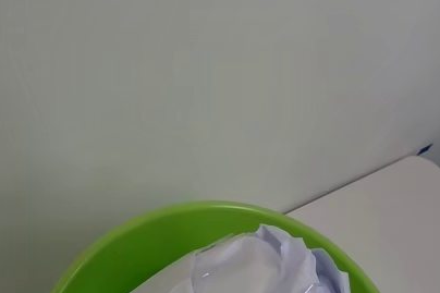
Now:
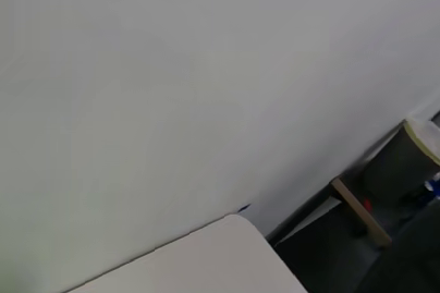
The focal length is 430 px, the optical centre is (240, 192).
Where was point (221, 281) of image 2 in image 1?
[404, 227]
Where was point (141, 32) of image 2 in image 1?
out of view
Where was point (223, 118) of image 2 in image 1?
[388, 9]
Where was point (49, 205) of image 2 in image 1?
[202, 123]
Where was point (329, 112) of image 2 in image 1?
out of view
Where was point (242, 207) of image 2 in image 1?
[422, 149]
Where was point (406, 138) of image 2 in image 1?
out of view
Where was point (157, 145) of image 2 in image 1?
[310, 47]
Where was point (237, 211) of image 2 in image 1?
[418, 153]
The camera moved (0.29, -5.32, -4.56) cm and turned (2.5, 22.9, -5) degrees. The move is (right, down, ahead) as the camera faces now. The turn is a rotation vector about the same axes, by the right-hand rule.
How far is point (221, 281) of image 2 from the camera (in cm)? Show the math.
Same point in image 1: (404, 227)
Lens distortion: small
Corrected for the turn = (404, 227) rotated by (-2.5, -22.9, 5) degrees = (221, 249)
Parallax in y = 249 - 281 = -32 px
Pixels from centre = 249 - 192 = 57 px
Depth = (focal length · move down - pixels from centre · move ahead) / parallax = (430 · (-5.32) - 57 · (-4.56)) / (-32) = (-2287.6 - (-259.92)) / (-32) = -2027.68 / (-32) = 63.4 cm
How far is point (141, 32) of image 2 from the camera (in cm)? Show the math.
Same point in image 1: out of view, so can't triangulate
Depth by eye ≈ 23.6 cm
